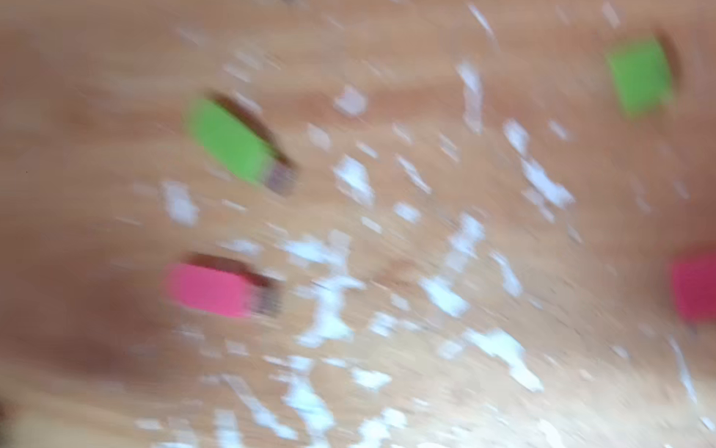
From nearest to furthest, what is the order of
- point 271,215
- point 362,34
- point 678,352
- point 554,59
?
1. point 678,352
2. point 554,59
3. point 362,34
4. point 271,215

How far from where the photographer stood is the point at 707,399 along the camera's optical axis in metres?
0.14

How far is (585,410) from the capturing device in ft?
0.52

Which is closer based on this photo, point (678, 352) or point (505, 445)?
point (678, 352)

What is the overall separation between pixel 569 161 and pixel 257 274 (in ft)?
0.48

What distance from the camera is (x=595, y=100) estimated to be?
0.16m

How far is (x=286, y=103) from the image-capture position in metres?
0.24

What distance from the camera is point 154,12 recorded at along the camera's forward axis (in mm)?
281

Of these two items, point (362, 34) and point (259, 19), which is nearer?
point (362, 34)

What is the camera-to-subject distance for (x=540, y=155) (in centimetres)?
17.4

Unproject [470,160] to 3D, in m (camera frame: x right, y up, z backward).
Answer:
(0.044, 0.023, -0.188)

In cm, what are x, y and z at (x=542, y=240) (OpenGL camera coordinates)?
(6.8, -0.5, -17.2)

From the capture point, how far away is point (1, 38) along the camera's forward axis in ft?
1.13

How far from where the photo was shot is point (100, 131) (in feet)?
0.98

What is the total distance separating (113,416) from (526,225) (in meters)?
0.24

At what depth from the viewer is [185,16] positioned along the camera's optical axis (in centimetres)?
27.1

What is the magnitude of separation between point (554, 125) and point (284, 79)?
0.12 m

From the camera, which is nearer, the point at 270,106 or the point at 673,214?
the point at 673,214

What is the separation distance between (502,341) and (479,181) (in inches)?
2.28

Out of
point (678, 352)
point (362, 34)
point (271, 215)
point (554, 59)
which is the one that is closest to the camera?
point (678, 352)

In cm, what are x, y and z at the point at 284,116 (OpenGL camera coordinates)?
(-3.0, 4.3, -23.7)

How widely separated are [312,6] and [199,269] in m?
0.12

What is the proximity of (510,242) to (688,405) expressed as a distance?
0.08 m
